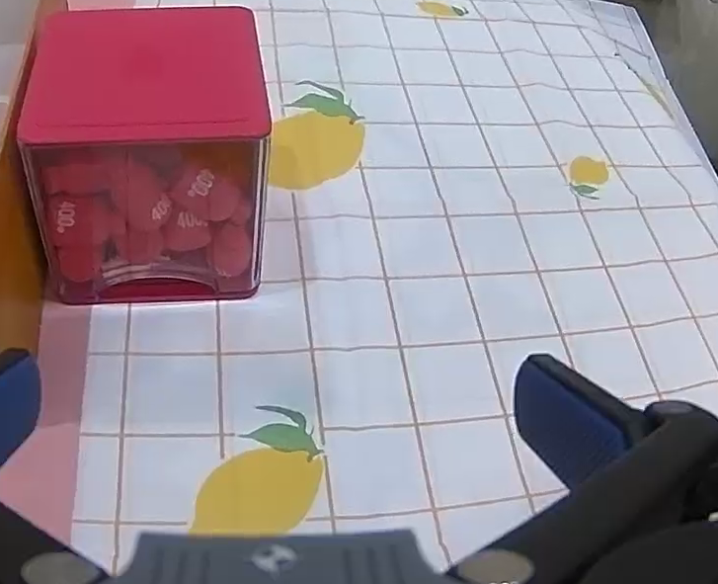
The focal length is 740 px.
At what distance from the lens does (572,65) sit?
611mm

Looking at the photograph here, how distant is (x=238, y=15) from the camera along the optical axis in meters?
0.383

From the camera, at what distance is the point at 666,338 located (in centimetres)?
43.0

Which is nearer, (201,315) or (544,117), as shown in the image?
(201,315)

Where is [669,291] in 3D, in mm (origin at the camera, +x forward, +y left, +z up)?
(455, -203, -4)

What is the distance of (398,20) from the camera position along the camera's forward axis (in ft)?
2.038

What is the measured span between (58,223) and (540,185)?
1.052ft

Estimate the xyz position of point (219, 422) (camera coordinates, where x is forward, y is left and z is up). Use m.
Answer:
(0.361, 0.068, -0.066)

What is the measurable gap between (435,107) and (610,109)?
0.157 meters

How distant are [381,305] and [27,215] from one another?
7.85 inches

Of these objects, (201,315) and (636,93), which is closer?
(201,315)

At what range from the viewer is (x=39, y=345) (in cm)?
37.1

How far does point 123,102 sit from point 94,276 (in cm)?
10.4

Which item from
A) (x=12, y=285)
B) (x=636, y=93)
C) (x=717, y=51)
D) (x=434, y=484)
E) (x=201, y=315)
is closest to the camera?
(x=12, y=285)

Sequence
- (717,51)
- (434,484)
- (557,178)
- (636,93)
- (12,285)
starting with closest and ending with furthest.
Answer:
(12,285) < (434,484) < (557,178) < (636,93) < (717,51)

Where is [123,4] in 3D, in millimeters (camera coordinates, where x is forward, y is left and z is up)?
(592, 206, 250)

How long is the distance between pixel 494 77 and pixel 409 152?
0.129m

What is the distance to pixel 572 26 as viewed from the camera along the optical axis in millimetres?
659

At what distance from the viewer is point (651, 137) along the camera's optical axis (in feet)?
1.836

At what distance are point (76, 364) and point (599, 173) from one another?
14.96 inches

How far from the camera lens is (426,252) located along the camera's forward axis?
0.450 m

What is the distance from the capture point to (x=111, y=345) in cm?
38.0

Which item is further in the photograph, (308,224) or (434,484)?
(308,224)
